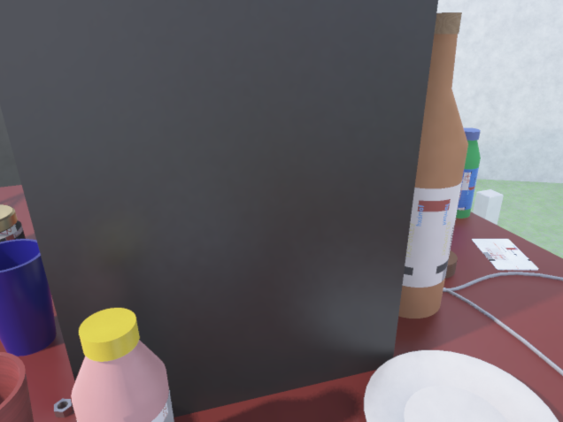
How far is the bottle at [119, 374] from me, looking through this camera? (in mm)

234

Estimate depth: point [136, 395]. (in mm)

237

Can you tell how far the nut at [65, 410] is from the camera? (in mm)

347

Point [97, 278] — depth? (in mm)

283

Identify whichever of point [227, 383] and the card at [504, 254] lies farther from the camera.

card at [504, 254]

